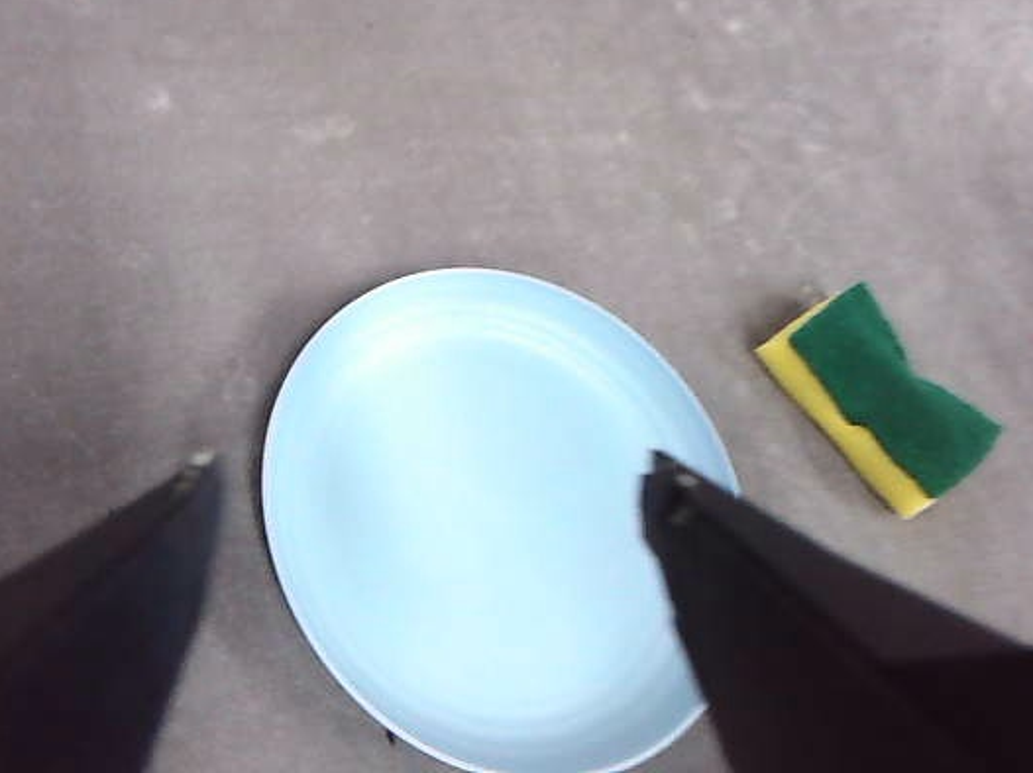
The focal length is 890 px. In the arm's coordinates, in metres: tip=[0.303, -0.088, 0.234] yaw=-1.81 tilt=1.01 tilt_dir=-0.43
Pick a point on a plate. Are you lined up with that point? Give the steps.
Plate: at (460, 618)
Spot straight below the gripper: (244, 765)
Gap right in the image ≈ 0.075 m
Gap up in the image ≈ 0.052 m
Image right, in the arm's axes = (cos(yaw), sin(yaw)) = (cos(-1.81), sin(-1.81)) = (-0.237, -0.972)
Image up, in the arm's axes = (-sin(yaw), cos(yaw)) = (0.972, -0.237)
Move = gap right × image right + gap up × image up = 0.075 × (-0.237, -0.972) + 0.052 × (0.972, -0.237) = (0.033, -0.085) m
Target = tip + move = (0.303, -0.088) + (0.033, -0.085) = (0.336, -0.173) m
Length of the move = √(0.033² + (-0.085)²) = 0.091 m
Lined up (within 0.02 m)? 0.091 ≥ 0.02, so no
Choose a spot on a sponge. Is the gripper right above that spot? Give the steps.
Sponge: at (882, 397)
Spot straight below the gripper: (244, 765)
Gap right in the image ≈ 0.274 m
Gap up in the image ≈ 0.161 m
Image right, in the arm's axes = (cos(yaw), sin(yaw)) = (cos(-1.81), sin(-1.81)) = (-0.237, -0.972)
Image up, in the arm's axes = (-sin(yaw), cos(yaw)) = (0.972, -0.237)
Move = gap right × image right + gap up × image up = 0.274 × (-0.237, -0.972) + 0.161 × (0.972, -0.237) = (0.092, -0.304) m
Target = tip + move = (0.303, -0.088) + (0.092, -0.304) = (0.395, -0.392) m
Length of the move = √(0.092² + (-0.304)²) = 0.318 m
Lined up (within 0.02 m)? 0.318 ≥ 0.02, so no
